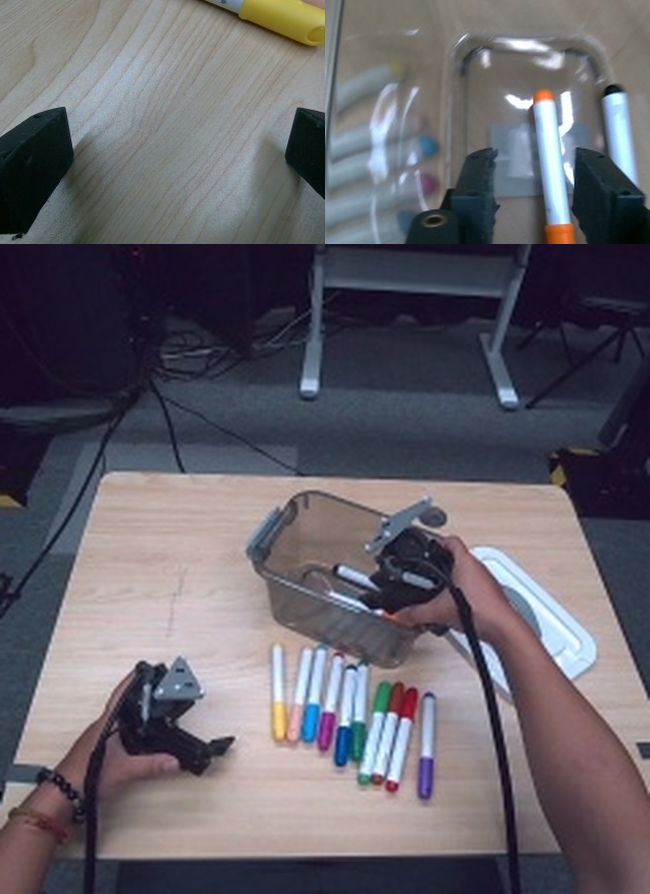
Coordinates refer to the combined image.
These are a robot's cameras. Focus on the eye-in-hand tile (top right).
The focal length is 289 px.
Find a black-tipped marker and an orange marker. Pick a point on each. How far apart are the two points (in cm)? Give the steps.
Black-tipped marker: pixel (620, 134), depth ~ 19.3 cm
Orange marker: pixel (553, 196), depth ~ 18.1 cm
Difference across the image ~ 6.1 cm
Depth difference = 19.3 - 18.1 = 1.2 cm
Straight-line distance = sqrt(difference across the image**2 + depth difference**2) = sqrt(6.1**2 + 1.2**2) = 6.2 cm
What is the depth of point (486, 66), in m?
0.213
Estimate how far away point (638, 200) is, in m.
0.068
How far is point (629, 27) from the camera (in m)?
0.235
